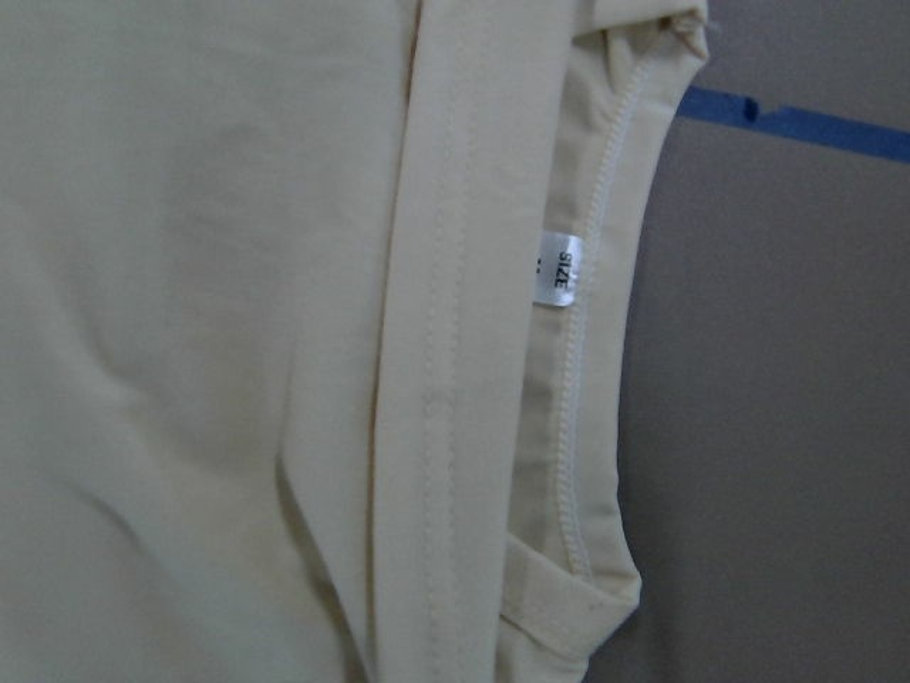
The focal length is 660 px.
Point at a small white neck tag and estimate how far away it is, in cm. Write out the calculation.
Position in the image: (560, 249)
Edges: (551, 305), (564, 234)
Size in pixels = √((564 − 551)² + (305 − 234)²) = 72 px
Actual size ≈ 2.3 cm
Distance = focal length × actual size ÷ size in pixels = 660 × 2.3 ÷ 72 = 21.1 cm
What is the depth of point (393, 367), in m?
0.192
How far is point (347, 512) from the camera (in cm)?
19.0
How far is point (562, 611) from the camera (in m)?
0.196
